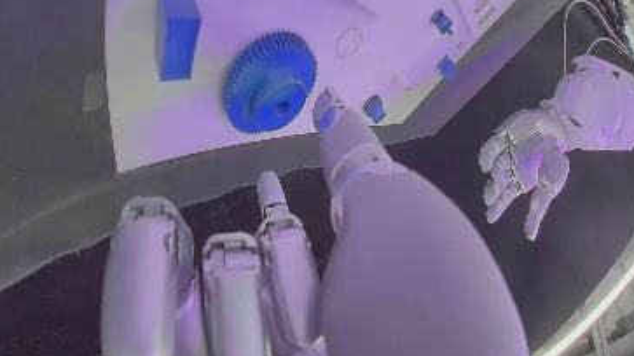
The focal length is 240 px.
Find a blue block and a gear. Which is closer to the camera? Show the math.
Blue block: pixel (179, 32), depth ~ 5.8 cm
Gear: pixel (269, 79), depth ~ 11.8 cm
Depths: 5.8 < 11.8
Closer: blue block
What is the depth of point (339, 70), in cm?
17.8
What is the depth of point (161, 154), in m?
0.125
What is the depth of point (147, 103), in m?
0.091
